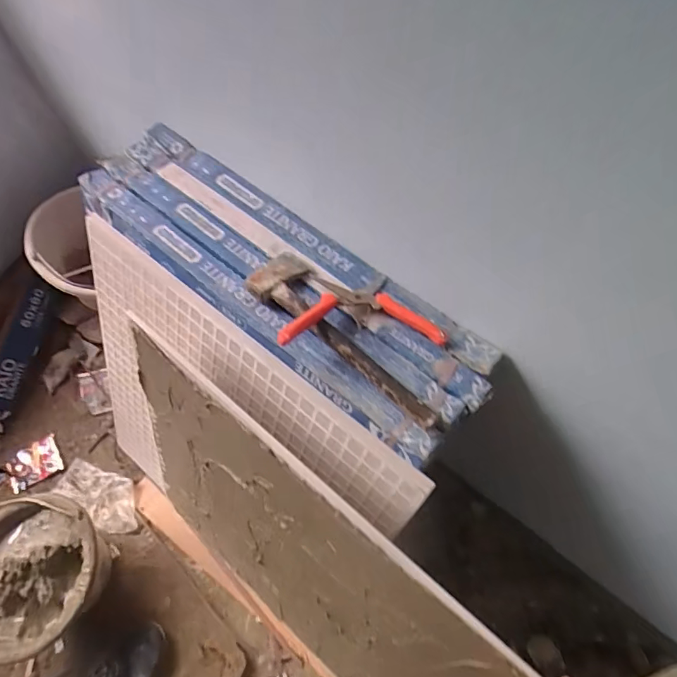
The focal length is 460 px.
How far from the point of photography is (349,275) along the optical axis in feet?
1.957

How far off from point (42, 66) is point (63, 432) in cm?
74.9

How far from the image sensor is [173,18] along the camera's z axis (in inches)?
17.45

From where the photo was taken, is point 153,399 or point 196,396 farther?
point 153,399

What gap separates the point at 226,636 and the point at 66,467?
19.90 inches

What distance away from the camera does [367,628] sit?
59.0cm

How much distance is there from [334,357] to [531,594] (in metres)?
0.698

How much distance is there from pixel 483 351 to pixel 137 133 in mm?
715

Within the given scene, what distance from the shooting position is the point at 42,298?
1.062m

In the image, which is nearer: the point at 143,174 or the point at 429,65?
the point at 429,65

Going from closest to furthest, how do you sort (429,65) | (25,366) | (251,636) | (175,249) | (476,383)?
(429,65)
(476,383)
(175,249)
(251,636)
(25,366)

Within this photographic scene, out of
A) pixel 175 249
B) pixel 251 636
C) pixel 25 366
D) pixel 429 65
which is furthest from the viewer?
pixel 25 366

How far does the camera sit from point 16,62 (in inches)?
32.06

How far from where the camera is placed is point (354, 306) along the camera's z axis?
0.551 m

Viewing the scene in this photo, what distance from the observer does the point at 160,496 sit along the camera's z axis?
39.40 inches

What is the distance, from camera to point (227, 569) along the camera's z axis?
95.1cm

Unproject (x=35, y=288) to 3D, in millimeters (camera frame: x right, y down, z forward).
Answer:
(-690, -115, 1052)

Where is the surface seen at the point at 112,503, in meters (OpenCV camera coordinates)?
(-0.486, 0.356, 0.992)

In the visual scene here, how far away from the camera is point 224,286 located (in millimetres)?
586

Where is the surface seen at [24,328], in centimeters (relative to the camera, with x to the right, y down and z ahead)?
(-72.6, -2.3, 106.9)

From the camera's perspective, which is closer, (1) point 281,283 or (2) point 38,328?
(1) point 281,283

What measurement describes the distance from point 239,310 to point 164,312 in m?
0.147

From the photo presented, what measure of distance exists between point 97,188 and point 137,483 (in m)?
0.658
